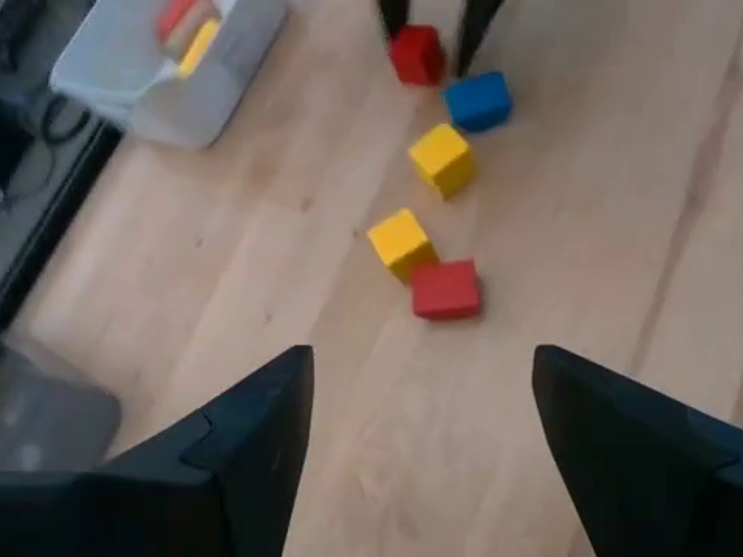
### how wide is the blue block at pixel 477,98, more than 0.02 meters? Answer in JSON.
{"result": true}

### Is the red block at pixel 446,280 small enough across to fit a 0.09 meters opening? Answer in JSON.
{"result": true}

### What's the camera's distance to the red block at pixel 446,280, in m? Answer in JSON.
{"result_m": 0.294}

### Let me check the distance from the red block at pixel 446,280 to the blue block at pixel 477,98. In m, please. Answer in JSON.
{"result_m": 0.130}

